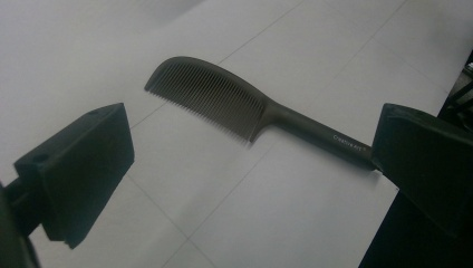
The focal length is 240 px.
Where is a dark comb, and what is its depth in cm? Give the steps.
Pixel: (223, 97)
Edges: (250, 142), (272, 100)
Size in the image = √((272 − 250)² + (142 − 100)²) = 47 px
Physical size ≈ 4.3 cm
Distance from the camera = focal length × physical size / size in the image = 240 × 4.3 / 47 = 22.0 cm
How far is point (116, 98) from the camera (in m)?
0.204
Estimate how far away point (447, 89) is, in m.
0.278
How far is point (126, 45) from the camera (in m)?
0.228
